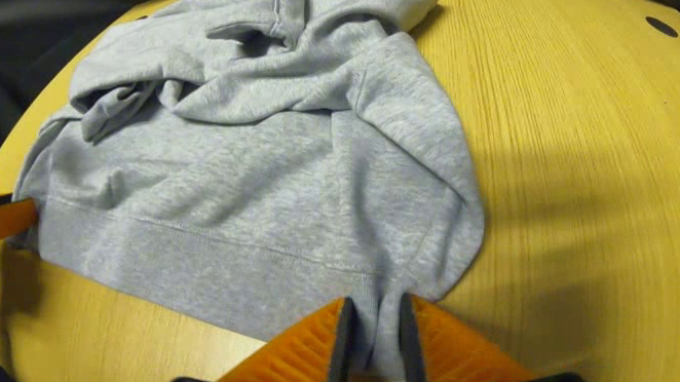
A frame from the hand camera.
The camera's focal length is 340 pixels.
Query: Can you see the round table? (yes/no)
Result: yes
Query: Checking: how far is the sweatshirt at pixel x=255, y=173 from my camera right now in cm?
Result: 18.9 centimetres
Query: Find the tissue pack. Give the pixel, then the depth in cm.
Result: not visible
